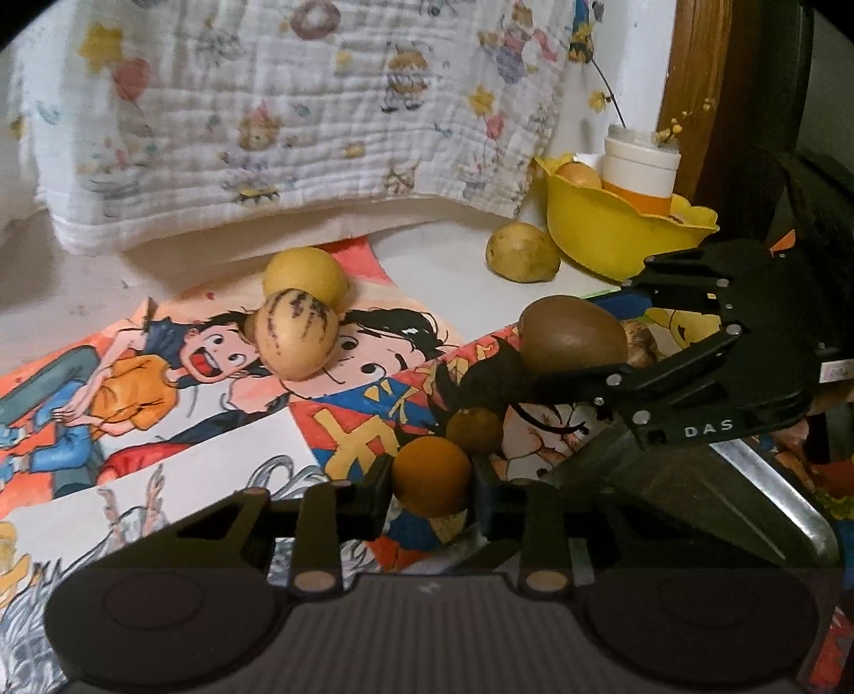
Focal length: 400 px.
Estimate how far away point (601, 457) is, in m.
0.202
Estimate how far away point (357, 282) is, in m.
0.331
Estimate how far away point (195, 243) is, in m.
0.235
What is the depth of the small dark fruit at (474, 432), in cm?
21.4
